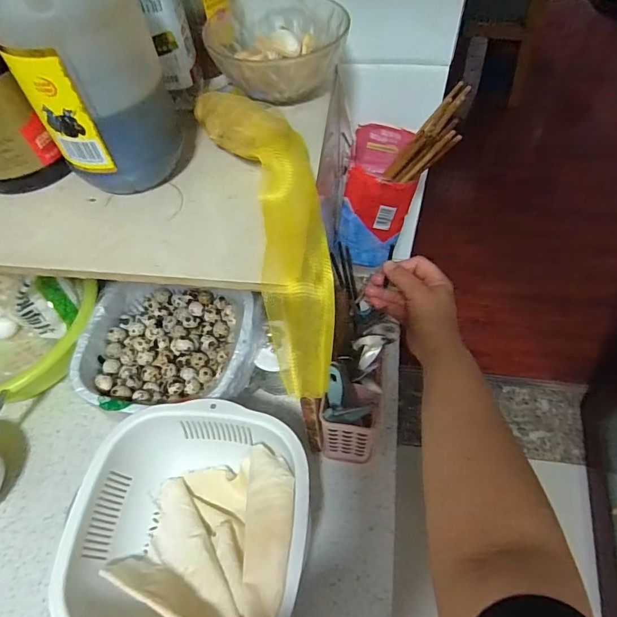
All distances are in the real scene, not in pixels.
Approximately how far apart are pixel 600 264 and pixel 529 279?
0.233 meters

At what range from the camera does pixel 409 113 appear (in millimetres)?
468

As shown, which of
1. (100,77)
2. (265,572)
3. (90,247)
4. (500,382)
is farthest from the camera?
(500,382)

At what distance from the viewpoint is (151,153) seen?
0.999 feet

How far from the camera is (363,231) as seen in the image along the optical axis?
50.9 cm

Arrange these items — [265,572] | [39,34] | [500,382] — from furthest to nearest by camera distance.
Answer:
[500,382] > [265,572] > [39,34]

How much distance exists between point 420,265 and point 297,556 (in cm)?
34.7

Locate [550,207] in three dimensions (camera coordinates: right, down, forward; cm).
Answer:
(126.0, -52.9, 224.5)

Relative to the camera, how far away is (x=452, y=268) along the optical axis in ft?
5.884

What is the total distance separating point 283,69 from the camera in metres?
0.324

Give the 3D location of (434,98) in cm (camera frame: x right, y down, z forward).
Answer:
(13.3, -22.0, 45.2)

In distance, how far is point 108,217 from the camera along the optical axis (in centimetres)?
31.1

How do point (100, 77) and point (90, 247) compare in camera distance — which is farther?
point (90, 247)

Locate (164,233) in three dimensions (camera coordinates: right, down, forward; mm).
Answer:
(-101, -53, 302)

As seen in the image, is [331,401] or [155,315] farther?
[155,315]

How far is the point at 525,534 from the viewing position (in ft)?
1.051

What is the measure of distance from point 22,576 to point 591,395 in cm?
148.8

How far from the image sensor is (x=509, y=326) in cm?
156.8

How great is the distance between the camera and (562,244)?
1.750m

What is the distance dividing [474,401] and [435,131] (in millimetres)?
246

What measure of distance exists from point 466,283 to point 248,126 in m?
1.573

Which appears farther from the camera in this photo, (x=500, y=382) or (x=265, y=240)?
(x=500, y=382)

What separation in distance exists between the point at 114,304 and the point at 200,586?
16.36 inches
